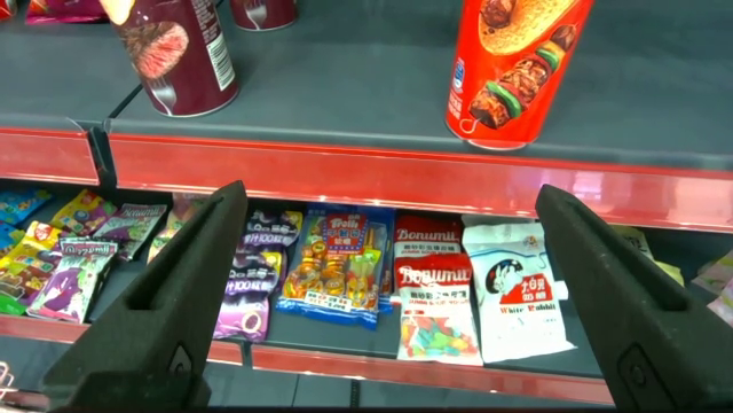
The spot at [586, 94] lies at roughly 28.8 centimeters from the camera.
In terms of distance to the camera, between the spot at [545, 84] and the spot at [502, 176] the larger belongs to the spot at [502, 176].
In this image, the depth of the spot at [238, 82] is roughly 30.5 centimeters.
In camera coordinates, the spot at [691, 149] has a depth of 24.1 centimeters.
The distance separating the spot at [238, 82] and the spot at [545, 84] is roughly 22.6 centimeters.
